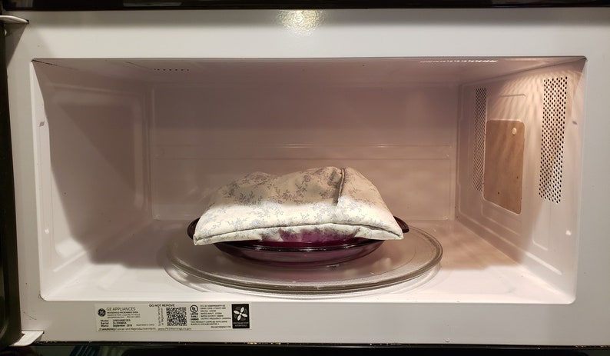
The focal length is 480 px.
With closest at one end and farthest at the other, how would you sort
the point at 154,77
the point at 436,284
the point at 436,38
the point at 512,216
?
the point at 436,38 < the point at 436,284 < the point at 512,216 < the point at 154,77

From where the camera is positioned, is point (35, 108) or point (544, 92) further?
point (544, 92)

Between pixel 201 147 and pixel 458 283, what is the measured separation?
2.37 feet

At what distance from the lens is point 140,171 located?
47.2 inches

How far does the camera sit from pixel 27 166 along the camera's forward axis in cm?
67

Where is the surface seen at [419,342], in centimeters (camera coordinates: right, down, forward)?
(16, 23, 69)

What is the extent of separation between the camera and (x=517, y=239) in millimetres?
904

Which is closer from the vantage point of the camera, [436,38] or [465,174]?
[436,38]

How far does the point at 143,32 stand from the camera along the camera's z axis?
65 centimetres

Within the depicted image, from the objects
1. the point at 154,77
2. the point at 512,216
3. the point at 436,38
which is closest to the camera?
the point at 436,38

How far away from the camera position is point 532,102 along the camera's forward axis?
848 mm

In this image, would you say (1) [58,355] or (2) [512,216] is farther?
(2) [512,216]

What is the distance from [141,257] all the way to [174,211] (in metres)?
0.33

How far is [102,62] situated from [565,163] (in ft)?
2.32

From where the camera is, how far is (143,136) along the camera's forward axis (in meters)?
1.20

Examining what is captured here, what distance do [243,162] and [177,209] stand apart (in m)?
0.21

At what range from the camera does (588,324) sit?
26.9 inches

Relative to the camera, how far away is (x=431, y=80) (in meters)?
1.17

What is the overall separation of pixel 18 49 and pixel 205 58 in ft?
0.82

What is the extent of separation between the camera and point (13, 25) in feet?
2.15

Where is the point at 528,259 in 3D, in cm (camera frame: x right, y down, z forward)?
(39, 14, 85)

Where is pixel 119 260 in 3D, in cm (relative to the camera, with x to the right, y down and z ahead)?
(-35, 15, 90)

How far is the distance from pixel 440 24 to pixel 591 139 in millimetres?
258
